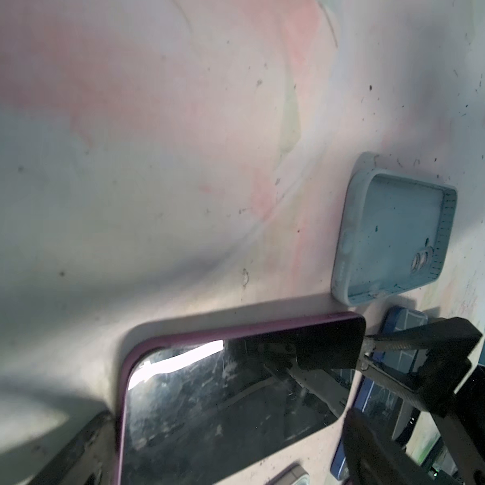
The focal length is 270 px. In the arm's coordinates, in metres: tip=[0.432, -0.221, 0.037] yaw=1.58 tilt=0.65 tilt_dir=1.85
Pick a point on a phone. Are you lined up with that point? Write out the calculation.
Phone: pixel (218, 403)
Going straight down, the gripper lands at: (193, 386)
Offset right in the picture ≈ 0.013 m
Offset up in the picture ≈ -0.014 m
Picture right, in the arm's axes = (cos(yaw), sin(yaw)) = (cos(1.58), sin(1.58)) = (-0.009, 1.000)
Picture up, in the arm's axes = (-sin(yaw), cos(yaw)) = (-1.000, -0.009)
Move = offset right × picture right + offset up × picture up = 0.013 × (-0.009, 1.000) + (-0.014) × (-1.000, -0.009) = (0.014, 0.013) m
Goal = tip + move = (0.432, -0.221) + (0.014, 0.013) = (0.446, -0.208) m
Length of the move = √(0.014² + 0.013²) = 0.019 m
Lined up (within 0.02 m)? 0.019 < 0.02, so yes
